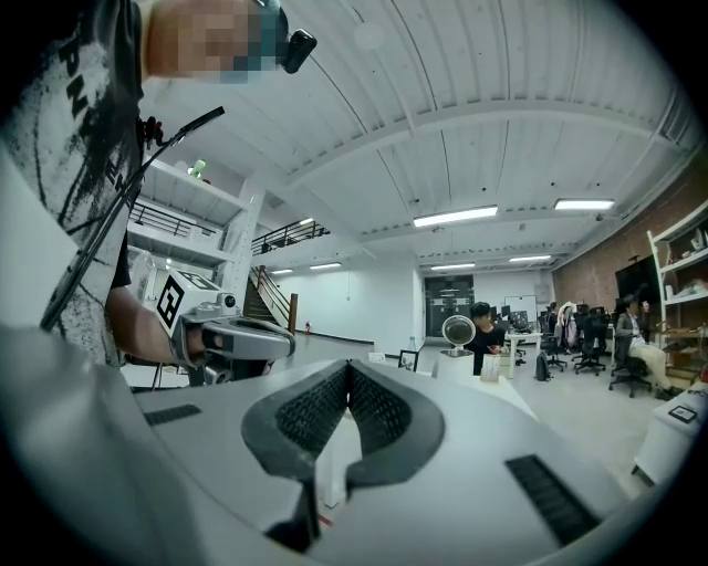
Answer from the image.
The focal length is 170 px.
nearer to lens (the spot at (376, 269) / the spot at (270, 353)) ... The spot at (270, 353)
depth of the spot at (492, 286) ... 4.68 m
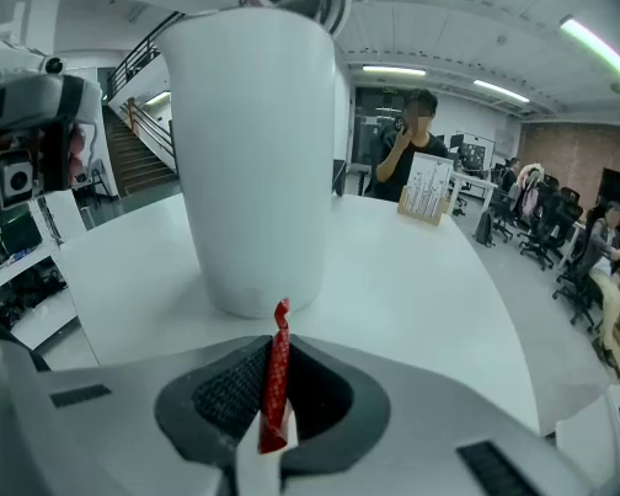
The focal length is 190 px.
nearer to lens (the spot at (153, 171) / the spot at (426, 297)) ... The spot at (426, 297)
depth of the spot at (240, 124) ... 0.09 m
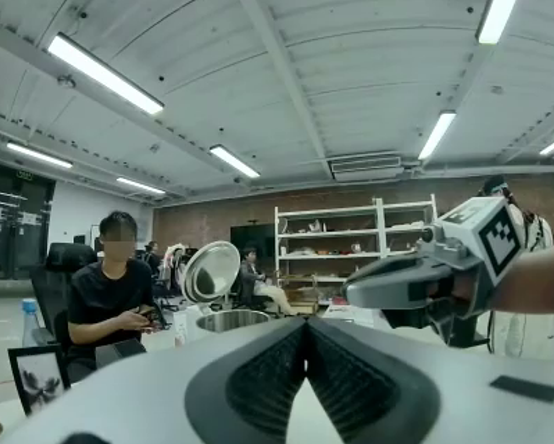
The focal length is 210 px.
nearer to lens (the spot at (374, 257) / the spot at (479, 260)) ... The spot at (479, 260)
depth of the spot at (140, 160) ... 3.84 m
